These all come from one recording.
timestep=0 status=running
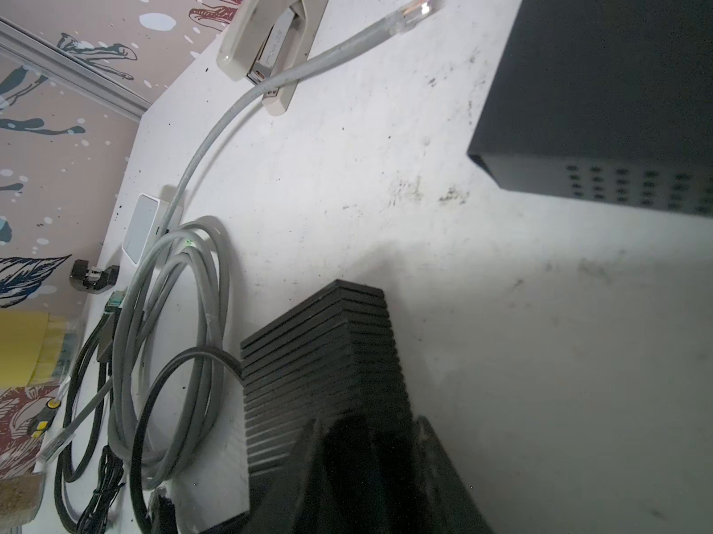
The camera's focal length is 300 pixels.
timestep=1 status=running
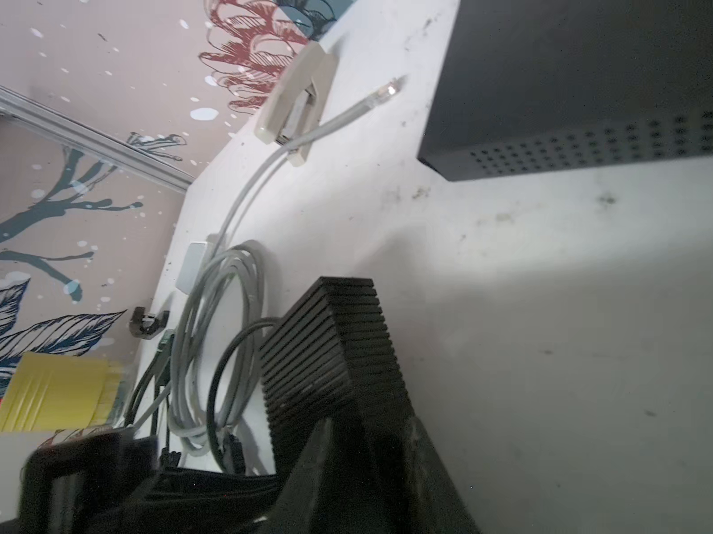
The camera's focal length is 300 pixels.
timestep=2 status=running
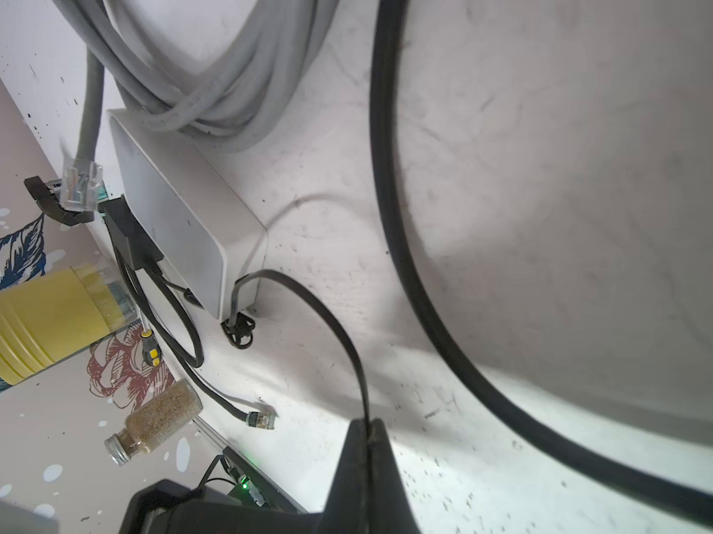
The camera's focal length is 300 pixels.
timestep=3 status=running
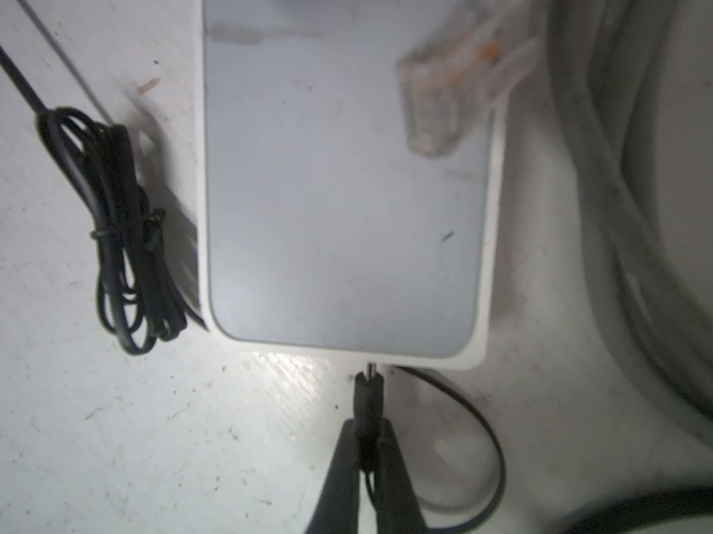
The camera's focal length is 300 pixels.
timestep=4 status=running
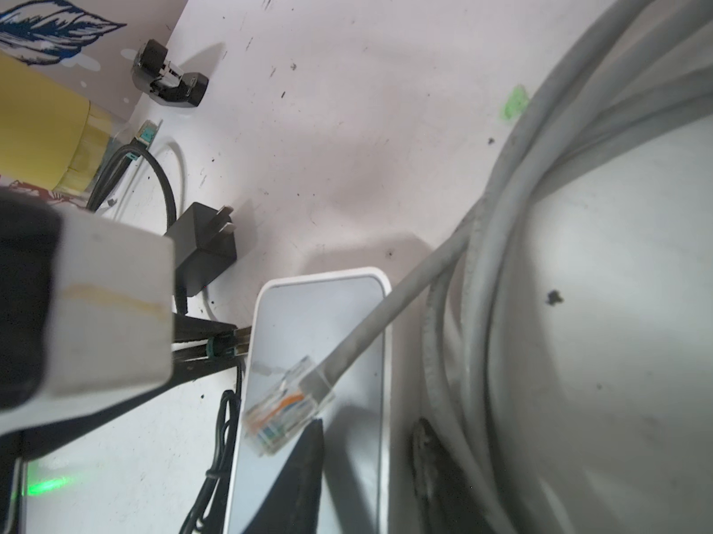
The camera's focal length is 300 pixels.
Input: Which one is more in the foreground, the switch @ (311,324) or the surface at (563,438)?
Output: the surface at (563,438)
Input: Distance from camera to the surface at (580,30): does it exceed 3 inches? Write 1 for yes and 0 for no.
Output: 1
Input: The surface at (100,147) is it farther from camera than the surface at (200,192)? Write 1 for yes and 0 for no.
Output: 1
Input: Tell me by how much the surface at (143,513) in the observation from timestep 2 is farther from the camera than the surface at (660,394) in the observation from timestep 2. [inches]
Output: 2.5 inches
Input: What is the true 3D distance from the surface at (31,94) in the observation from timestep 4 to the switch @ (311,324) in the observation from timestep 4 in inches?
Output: 16.1 inches
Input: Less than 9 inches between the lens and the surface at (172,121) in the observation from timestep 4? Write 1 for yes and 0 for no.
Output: 0
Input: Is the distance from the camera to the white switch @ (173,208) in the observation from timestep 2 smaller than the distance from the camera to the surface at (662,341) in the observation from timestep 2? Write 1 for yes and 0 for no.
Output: 0
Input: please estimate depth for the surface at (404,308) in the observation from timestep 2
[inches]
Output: 4.1 inches
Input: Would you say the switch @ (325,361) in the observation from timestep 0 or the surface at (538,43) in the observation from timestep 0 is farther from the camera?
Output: the switch @ (325,361) in the observation from timestep 0
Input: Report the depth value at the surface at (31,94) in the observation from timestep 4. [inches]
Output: 12.2 inches
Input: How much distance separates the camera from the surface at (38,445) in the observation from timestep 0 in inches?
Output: 23.4 inches
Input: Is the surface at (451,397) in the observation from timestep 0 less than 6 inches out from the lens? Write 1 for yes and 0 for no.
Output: 1
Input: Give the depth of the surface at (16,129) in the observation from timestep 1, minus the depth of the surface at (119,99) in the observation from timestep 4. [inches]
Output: 6.3 inches
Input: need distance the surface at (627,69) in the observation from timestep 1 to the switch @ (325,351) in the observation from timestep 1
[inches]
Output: 4.8 inches
